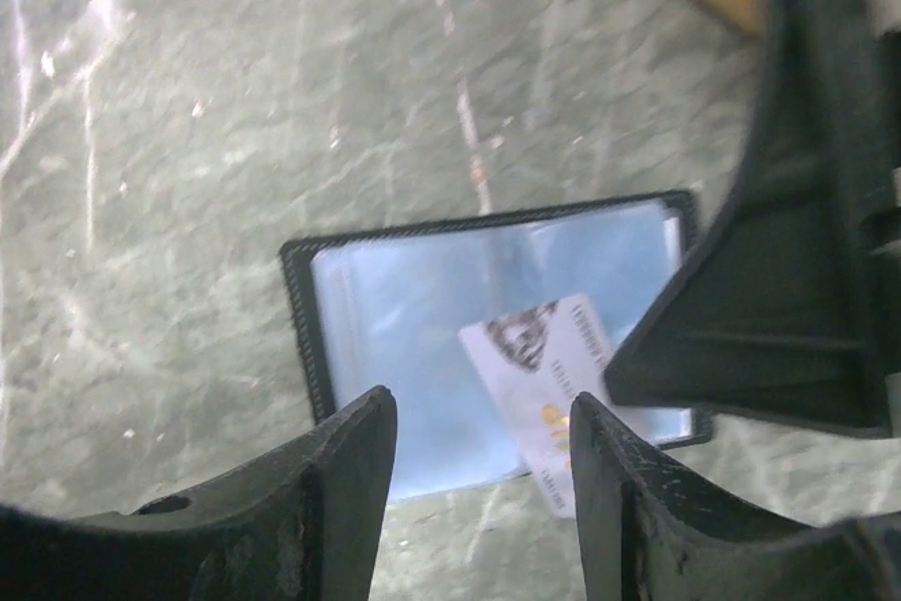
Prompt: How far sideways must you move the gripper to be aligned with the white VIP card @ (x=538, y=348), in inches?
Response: 0.7 in to the right

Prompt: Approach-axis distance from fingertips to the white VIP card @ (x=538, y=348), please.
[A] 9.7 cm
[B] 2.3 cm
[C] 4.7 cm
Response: C

